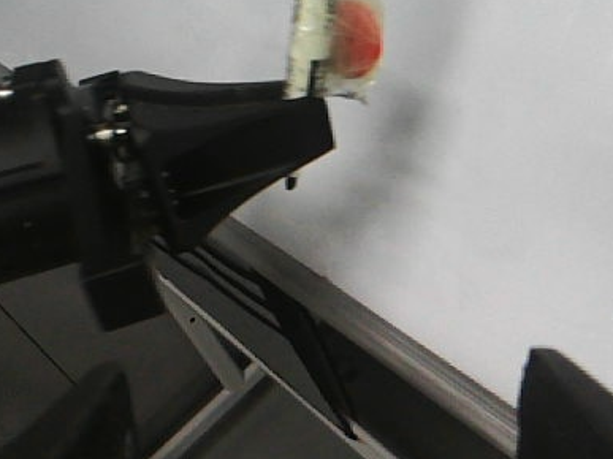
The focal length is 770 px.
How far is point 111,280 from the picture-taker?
25.1 centimetres

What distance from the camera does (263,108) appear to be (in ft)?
0.90

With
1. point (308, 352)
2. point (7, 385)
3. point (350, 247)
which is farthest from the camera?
point (7, 385)

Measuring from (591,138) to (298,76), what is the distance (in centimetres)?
10.8

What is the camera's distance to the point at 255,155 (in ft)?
0.91

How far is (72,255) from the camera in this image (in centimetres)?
27.3

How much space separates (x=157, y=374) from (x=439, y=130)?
117.7 cm

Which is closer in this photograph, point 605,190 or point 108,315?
point 108,315

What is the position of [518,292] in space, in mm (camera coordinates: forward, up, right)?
(314, -25, 86)

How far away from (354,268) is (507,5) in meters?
0.15

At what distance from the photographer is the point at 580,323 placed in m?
0.29

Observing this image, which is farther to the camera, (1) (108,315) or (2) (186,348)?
(2) (186,348)

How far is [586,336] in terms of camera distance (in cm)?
29.4

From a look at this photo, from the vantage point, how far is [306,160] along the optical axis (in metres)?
0.29

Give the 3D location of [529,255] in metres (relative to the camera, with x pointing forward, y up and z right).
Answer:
(0.307, -0.010, 0.089)

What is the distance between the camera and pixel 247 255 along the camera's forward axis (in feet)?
1.50

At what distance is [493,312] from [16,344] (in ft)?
3.46

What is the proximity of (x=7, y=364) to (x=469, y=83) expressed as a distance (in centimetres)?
109.4

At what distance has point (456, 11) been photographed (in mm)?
312

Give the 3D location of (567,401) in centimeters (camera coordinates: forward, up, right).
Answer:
(9.5, -2.1, 3.2)

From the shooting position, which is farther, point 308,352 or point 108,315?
point 308,352

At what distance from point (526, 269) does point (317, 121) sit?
10.4 cm

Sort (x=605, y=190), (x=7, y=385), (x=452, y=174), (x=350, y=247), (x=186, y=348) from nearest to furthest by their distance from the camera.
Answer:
(x=605, y=190) → (x=452, y=174) → (x=350, y=247) → (x=7, y=385) → (x=186, y=348)
